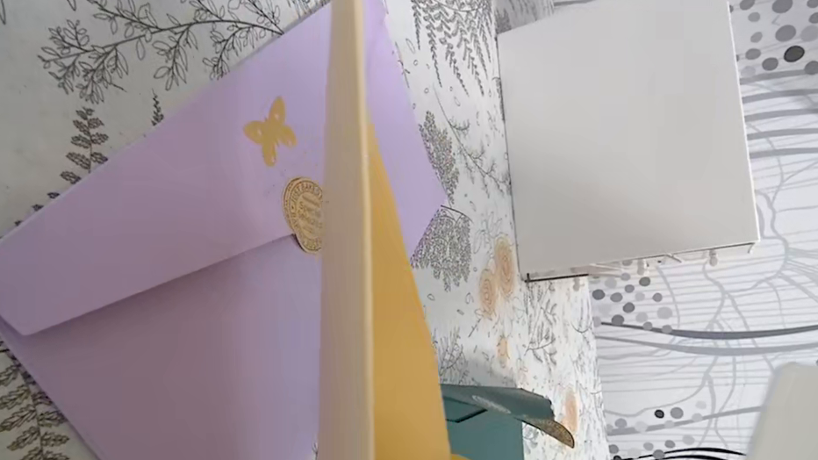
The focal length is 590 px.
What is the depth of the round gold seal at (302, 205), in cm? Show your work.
True size ≈ 2.5 cm
Endpoints: (302, 176), (302, 248)
Apparent size = 248 - 176 = 72 px
Depth = focal length × true size / apparent size = 590 × 2.5 / 72 = 20.5 cm
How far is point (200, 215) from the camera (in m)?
0.174
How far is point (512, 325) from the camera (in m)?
0.413
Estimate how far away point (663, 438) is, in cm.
68.1
